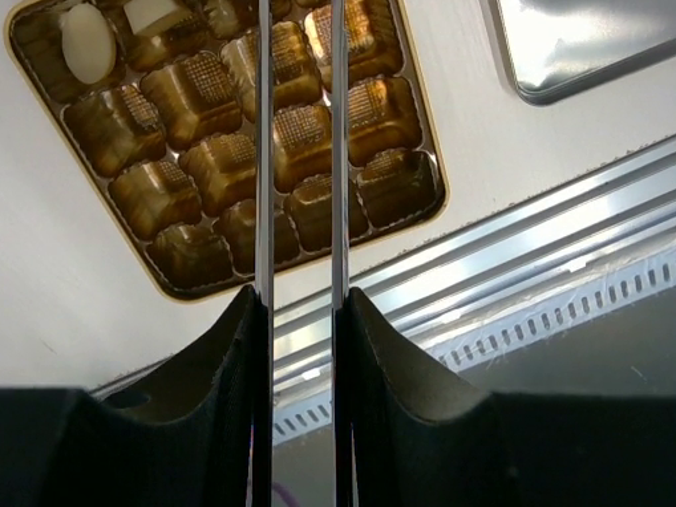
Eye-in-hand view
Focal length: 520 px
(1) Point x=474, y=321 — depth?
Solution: 42.3 centimetres
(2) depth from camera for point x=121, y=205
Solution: 28.4 centimetres
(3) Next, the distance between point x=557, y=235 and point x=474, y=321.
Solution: 9.2 centimetres
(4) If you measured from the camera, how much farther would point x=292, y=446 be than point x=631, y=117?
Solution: 12.8 centimetres
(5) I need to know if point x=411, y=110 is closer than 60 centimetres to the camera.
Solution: yes
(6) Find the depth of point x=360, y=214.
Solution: 31.3 centimetres
